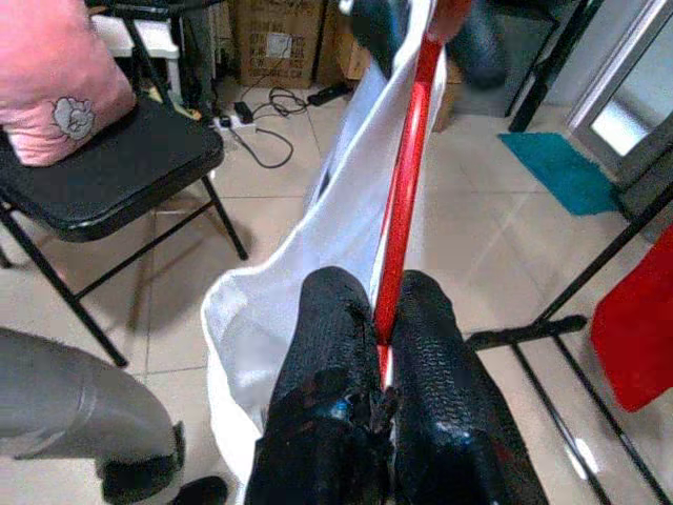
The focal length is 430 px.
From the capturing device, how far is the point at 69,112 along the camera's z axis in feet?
2.629

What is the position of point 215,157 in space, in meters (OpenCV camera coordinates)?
(-0.265, -0.196, 0.925)

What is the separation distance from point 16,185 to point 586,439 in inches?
51.34

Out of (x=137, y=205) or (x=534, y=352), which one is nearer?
(x=137, y=205)

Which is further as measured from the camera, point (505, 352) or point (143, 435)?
point (505, 352)

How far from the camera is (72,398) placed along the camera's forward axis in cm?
37.7

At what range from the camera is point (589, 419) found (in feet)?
3.313

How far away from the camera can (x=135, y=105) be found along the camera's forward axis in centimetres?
98.0

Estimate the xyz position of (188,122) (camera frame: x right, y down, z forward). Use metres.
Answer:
(-0.336, -0.283, 0.962)

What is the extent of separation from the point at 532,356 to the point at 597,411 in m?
0.187

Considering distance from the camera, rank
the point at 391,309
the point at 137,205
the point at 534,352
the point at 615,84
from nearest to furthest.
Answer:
the point at 391,309, the point at 137,205, the point at 534,352, the point at 615,84

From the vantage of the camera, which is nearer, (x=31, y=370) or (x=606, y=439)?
(x=31, y=370)

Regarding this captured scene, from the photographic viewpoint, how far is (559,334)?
1.162 meters

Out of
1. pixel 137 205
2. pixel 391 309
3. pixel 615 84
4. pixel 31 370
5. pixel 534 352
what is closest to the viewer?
pixel 391 309

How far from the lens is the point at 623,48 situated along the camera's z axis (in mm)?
1722

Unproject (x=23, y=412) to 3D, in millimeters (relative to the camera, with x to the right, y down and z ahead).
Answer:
(-252, 133, 341)

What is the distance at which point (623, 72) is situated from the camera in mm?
1737

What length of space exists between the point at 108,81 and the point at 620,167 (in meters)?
1.643

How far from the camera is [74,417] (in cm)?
37.8

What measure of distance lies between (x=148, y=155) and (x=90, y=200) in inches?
6.17

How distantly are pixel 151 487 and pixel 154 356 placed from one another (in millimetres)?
570

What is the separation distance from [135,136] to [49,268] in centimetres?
31.9

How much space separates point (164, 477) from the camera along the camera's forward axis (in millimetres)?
505
